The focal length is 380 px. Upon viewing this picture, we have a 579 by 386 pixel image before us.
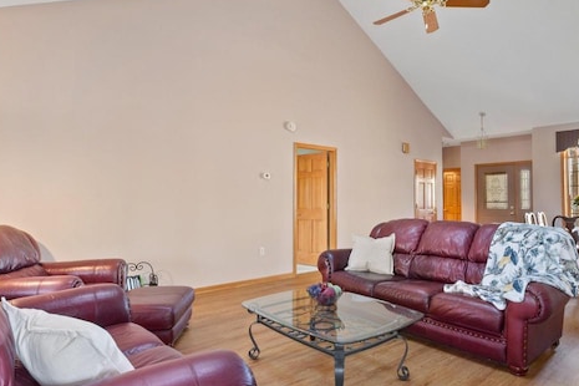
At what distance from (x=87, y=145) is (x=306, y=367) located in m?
3.10

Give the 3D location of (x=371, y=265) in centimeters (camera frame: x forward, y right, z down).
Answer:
(362, 80, 70)

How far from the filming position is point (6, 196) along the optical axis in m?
3.71

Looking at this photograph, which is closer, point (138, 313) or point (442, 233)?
point (138, 313)

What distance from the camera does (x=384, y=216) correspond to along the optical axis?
6773 millimetres

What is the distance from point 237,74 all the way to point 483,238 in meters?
3.57

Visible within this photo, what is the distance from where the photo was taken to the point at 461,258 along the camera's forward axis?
3207 mm

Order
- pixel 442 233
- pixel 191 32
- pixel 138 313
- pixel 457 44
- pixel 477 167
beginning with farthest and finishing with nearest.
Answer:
pixel 477 167, pixel 457 44, pixel 191 32, pixel 442 233, pixel 138 313

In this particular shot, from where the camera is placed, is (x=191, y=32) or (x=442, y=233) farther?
(x=191, y=32)

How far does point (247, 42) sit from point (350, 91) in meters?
1.98

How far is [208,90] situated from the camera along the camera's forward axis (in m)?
4.81

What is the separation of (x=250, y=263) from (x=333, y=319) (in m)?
2.81

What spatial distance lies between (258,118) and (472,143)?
19.2 ft

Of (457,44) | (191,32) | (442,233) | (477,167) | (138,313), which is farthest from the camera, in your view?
(477,167)

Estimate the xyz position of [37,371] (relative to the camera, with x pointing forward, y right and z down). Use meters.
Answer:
(1.25, -0.77, 0.56)

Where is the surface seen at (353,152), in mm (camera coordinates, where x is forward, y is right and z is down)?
(6293, 1071, -671)

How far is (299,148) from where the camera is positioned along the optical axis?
5.90 metres

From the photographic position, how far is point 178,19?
15.1 feet

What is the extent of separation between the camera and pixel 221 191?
4887 millimetres

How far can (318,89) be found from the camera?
583 cm

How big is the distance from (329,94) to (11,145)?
4.03 metres

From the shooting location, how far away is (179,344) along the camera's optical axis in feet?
10.1

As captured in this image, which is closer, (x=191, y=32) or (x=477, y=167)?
(x=191, y=32)
